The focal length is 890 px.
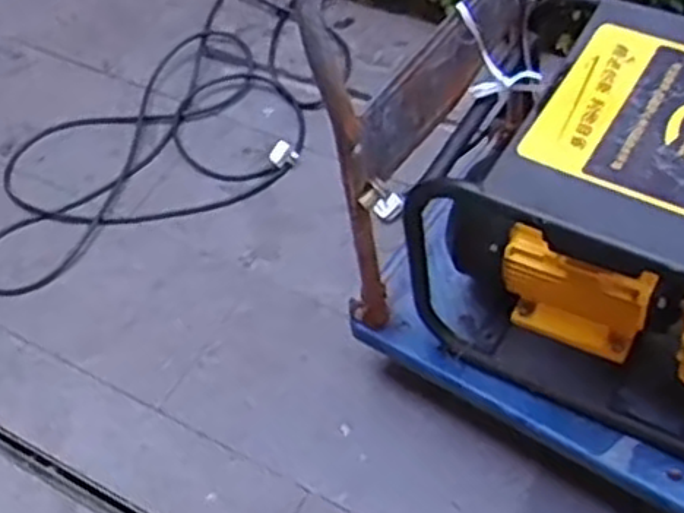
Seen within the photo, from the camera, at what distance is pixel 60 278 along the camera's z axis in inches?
64.40

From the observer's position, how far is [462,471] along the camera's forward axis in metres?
1.327

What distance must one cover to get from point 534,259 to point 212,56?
3.148ft

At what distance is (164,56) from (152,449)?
2.867ft

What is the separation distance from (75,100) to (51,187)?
0.756ft

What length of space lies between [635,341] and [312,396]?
513 mm

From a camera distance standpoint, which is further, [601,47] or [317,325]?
[317,325]

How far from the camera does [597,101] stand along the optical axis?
3.443 feet

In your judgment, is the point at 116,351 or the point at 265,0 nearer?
the point at 116,351

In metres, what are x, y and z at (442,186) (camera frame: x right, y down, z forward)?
(0.114, -0.078, 1.021)

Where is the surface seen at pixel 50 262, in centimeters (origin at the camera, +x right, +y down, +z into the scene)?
(-53.6, 1.3, 165.9)

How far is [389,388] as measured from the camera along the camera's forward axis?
1424 millimetres

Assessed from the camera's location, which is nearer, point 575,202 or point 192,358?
point 575,202

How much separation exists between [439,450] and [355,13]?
96.2cm

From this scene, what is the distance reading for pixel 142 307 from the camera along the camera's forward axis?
1568 millimetres

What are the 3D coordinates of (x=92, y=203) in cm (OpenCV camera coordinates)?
(-47.0, -9.7, 171.0)

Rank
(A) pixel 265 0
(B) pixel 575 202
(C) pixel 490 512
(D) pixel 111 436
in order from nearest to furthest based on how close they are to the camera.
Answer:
(B) pixel 575 202, (C) pixel 490 512, (D) pixel 111 436, (A) pixel 265 0

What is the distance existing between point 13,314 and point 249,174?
497 mm

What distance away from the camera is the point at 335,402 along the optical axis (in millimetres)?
1418

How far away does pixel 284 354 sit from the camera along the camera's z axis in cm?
147.8

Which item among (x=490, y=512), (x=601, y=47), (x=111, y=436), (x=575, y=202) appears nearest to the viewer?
(x=575, y=202)

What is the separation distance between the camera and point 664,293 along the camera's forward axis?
114.9cm

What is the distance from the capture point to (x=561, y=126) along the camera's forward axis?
104.1 cm
